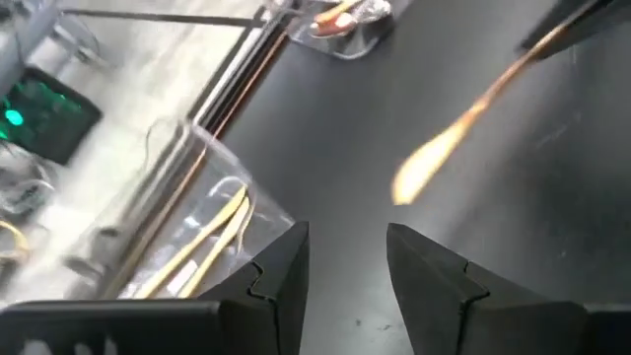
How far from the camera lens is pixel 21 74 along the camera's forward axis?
78.81 inches

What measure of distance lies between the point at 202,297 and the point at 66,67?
368.5 cm

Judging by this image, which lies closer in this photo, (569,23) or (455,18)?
(569,23)

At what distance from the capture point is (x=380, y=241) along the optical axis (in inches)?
11.35

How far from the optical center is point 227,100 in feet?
1.452

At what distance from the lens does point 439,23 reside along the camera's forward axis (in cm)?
37.0

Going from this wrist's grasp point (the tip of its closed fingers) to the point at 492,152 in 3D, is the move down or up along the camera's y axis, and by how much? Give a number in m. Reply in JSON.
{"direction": "up", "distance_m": 0.044}

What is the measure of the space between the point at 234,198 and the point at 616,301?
0.343 m

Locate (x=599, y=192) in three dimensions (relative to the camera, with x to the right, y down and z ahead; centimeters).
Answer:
(21.2, 0.9, 23.9)

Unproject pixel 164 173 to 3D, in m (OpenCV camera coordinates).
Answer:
(-0.202, -0.010, 0.417)

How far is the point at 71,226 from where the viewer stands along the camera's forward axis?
192.1 cm

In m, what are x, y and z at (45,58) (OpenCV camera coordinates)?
(-2.126, -0.949, 2.463)

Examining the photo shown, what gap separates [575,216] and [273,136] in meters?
0.305

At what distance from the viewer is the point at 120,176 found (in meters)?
1.920

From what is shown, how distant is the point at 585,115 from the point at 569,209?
87 millimetres

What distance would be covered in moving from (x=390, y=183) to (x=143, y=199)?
315mm

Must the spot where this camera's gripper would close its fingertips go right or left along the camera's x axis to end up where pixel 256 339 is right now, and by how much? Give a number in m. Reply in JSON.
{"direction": "left", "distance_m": 0.019}

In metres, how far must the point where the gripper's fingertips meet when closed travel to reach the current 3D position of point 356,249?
0.191

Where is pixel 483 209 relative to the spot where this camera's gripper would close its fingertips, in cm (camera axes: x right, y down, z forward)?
(12.8, 0.5, 15.6)

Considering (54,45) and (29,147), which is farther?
(54,45)

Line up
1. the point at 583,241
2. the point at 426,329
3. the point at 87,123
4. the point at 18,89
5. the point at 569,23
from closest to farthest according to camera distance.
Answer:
the point at 426,329 < the point at 569,23 < the point at 583,241 < the point at 18,89 < the point at 87,123

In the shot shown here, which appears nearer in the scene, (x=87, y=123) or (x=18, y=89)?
(x=18, y=89)

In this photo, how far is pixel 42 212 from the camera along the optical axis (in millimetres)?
2108

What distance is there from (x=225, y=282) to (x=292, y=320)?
2.1cm

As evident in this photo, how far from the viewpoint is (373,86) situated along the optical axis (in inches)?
14.50

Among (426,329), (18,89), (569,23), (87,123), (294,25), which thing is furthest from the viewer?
(87,123)

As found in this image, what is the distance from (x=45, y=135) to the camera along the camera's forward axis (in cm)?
212.2
